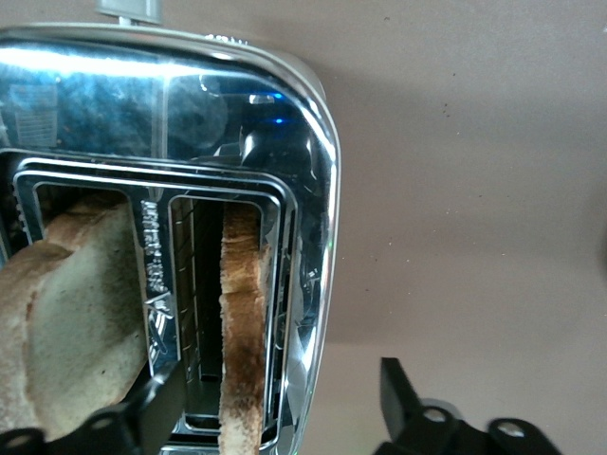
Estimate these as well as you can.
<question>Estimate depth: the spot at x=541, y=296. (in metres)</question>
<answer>The distance between the lens and the spot at x=541, y=296 is 0.385 metres.</answer>
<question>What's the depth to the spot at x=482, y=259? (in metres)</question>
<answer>The depth of the spot at x=482, y=259 is 0.365 metres.</answer>
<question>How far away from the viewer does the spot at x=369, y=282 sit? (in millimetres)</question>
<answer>The estimated depth of the spot at x=369, y=282 from the camera is 376 millimetres.</answer>
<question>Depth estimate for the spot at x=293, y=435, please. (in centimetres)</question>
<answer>From the viewpoint of this photo, the spot at x=293, y=435 is 20.9 centimetres away.</answer>
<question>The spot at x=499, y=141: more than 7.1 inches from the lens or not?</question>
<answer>Yep</answer>
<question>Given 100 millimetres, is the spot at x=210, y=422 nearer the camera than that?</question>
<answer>Nope</answer>
